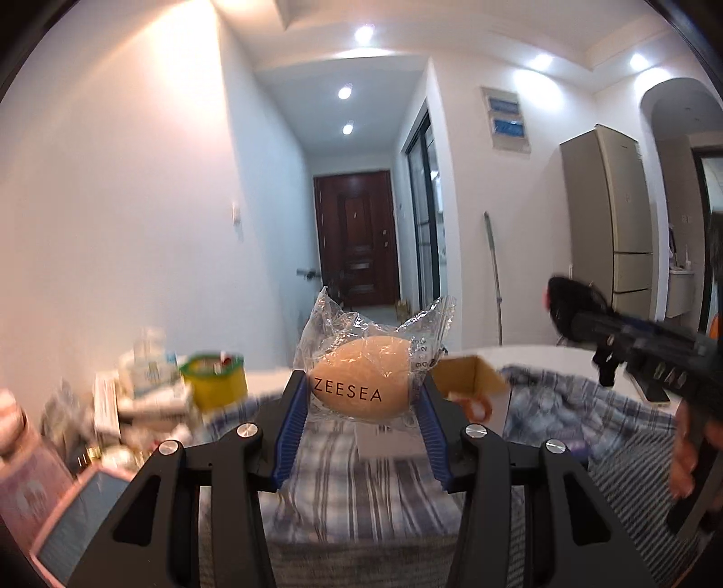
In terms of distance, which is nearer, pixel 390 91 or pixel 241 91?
pixel 241 91

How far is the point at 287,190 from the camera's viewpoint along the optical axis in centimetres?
244.6

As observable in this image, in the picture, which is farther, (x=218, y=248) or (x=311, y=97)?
(x=311, y=97)

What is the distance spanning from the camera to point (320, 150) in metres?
3.497

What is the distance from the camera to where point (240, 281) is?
138.1 cm

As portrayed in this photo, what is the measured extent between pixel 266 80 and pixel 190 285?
1.750 meters

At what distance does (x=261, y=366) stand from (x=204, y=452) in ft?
5.310

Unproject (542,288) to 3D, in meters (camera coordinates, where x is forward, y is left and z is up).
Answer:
(1.658, -1.279, 0.117)

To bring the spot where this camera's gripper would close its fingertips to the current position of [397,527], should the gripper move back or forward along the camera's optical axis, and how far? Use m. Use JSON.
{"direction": "forward", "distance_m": 0.092}

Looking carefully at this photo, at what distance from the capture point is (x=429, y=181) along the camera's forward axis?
2.459 metres

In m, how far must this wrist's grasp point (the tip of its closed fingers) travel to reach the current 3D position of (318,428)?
0.355

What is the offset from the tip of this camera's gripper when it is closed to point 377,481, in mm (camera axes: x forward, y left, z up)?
(172, -21, -189)

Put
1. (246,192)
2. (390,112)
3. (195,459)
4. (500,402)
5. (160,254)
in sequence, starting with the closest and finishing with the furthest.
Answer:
(195,459) → (500,402) → (160,254) → (246,192) → (390,112)

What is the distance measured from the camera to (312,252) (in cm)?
364.6

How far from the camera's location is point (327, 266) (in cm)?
430.1

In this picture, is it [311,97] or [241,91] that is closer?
[241,91]

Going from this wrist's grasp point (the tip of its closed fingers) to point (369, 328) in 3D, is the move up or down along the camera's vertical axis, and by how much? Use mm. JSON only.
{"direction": "up", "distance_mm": 24}

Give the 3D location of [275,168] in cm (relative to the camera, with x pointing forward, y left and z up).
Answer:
(205.6, 71.8, 115.2)

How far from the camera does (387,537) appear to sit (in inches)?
8.47

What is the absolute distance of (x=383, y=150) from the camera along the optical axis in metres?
3.747

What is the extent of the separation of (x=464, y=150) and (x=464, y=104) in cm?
36.8

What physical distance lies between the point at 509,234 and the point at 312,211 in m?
2.943

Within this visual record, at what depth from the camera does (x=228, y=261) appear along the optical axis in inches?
49.32

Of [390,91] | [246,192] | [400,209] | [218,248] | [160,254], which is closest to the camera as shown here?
[160,254]

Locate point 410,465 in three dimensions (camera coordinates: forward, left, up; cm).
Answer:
(32.7, -6.7, -21.5)

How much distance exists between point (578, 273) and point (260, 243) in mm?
2249

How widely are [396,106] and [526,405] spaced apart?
9.396 ft
